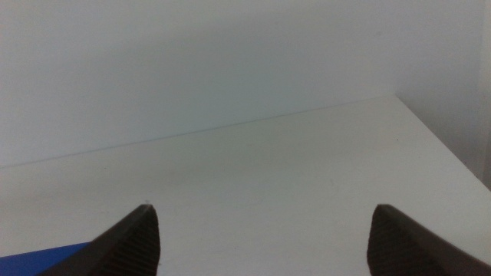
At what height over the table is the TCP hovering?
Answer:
0.183 m
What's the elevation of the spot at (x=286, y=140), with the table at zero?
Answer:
0.000 m
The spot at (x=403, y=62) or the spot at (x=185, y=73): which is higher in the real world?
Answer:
the spot at (x=185, y=73)
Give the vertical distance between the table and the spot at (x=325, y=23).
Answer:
0.148 m
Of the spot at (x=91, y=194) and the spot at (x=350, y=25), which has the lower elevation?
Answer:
the spot at (x=91, y=194)
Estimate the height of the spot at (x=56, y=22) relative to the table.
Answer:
0.247 m
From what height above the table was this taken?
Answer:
0.264 m
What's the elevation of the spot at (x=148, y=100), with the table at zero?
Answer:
0.081 m
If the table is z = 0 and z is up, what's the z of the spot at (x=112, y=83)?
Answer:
0.127 m
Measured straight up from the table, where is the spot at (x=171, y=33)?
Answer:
0.188 m
